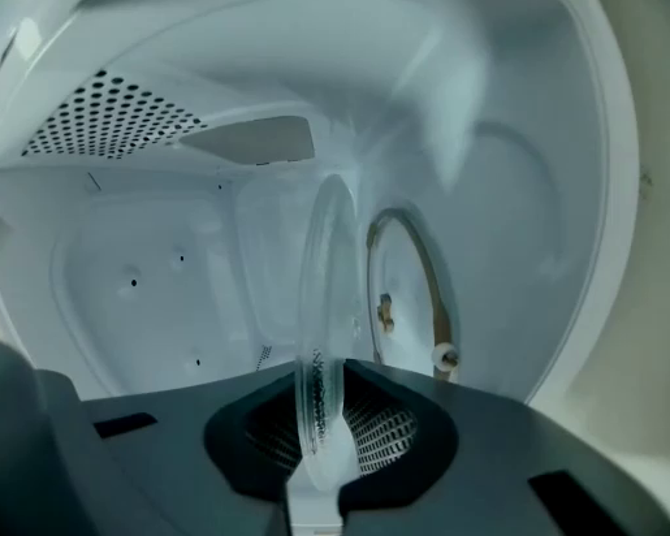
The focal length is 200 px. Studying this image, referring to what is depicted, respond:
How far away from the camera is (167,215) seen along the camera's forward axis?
17.3 centimetres

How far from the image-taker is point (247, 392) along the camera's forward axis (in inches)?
2.66

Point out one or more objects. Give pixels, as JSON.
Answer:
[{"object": "clear glass turntable plate", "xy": [328, 285]}, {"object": "drive hub", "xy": [384, 315]}, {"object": "roller ring", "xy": [415, 292]}]

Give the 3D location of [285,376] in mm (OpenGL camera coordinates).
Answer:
(-23, -51, -84)

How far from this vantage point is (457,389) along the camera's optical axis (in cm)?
6.7

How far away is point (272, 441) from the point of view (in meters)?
0.063

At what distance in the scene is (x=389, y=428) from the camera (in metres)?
0.067

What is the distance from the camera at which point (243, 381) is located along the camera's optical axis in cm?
7.6

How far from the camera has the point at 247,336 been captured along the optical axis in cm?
30.2

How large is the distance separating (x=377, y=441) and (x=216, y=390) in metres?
0.075

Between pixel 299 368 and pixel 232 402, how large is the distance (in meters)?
0.037

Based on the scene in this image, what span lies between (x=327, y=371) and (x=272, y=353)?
0.276 meters

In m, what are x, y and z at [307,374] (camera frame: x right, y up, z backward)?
(-0.014, -0.052, -0.089)

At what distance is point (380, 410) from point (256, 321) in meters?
0.296

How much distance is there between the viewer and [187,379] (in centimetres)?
17.2
